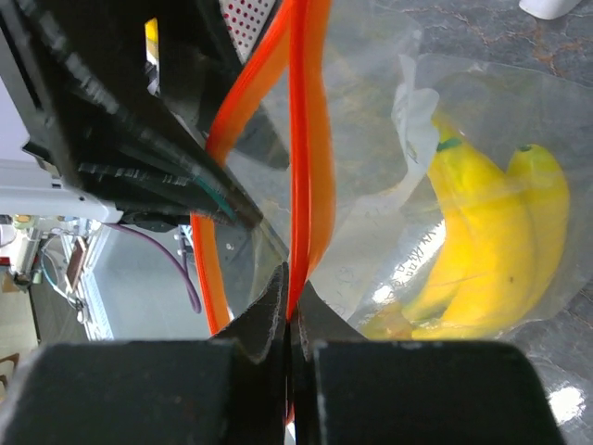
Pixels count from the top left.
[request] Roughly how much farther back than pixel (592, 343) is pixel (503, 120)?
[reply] Estimated 1.8 inches.
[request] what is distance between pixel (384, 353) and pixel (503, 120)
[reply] My estimate is 12.8 inches.
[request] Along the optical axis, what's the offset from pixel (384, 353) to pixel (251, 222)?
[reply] I'd say 5.4 inches.
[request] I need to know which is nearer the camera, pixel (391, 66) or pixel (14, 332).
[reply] That would be pixel (391, 66).
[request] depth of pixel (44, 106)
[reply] Estimated at 4.9 inches.
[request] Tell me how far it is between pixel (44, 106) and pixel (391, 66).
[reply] Just about 12.9 inches.
